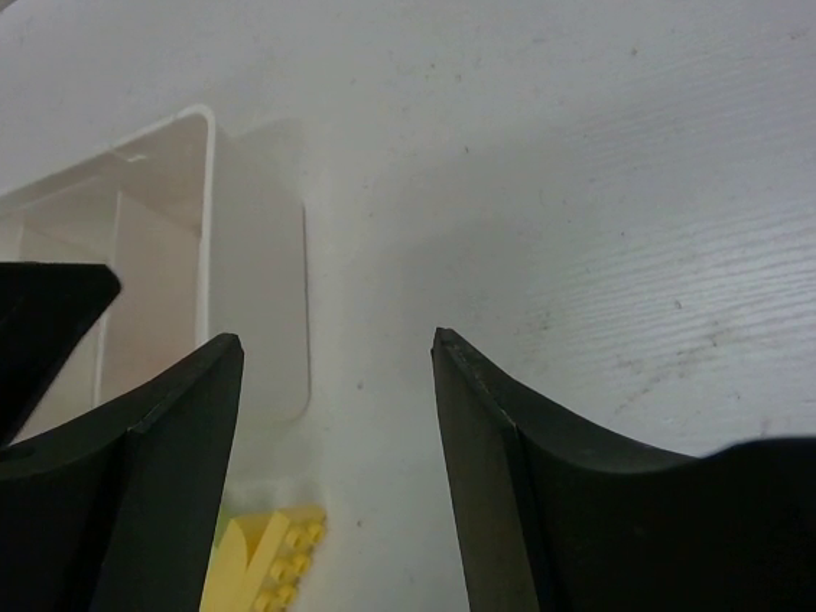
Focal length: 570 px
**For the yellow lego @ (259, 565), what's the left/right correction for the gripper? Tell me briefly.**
Roughly 1.5 inches left.

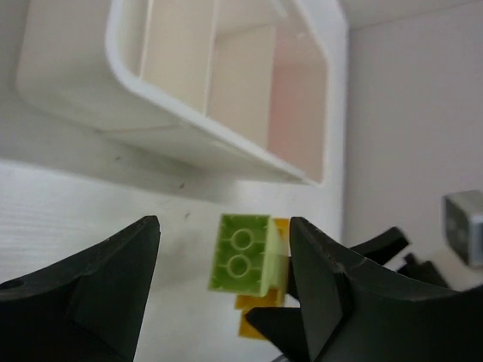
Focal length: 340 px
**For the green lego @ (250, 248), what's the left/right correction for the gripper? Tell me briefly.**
Roughly 0.4 inches right.

